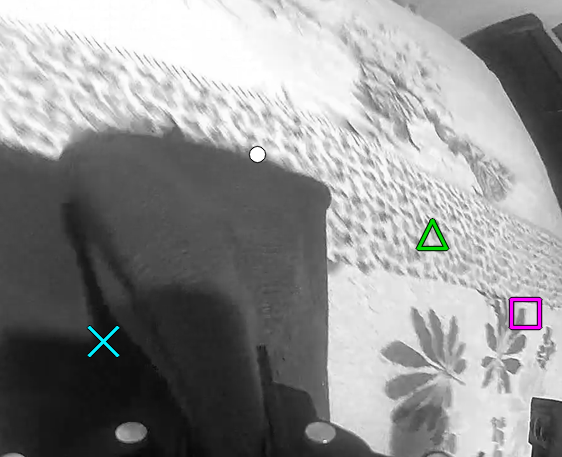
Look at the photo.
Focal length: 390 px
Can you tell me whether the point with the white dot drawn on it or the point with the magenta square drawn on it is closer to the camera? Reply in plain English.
Out of the point with the white dot drawn on it and the point with the magenta square drawn on it, closest to the camera is the point with the white dot drawn on it.
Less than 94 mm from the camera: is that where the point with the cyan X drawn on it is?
no
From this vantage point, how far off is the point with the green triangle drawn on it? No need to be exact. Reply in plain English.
The camera is separated from the point with the green triangle drawn on it by 441 mm.
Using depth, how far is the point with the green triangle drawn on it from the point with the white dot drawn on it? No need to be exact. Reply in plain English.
The straight-line distance between the point with the green triangle drawn on it and the point with the white dot drawn on it is 232 mm.
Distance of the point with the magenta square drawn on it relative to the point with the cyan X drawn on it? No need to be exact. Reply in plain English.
A string stretched from the point with the cyan X drawn on it to the point with the magenta square drawn on it would measure 648 mm.
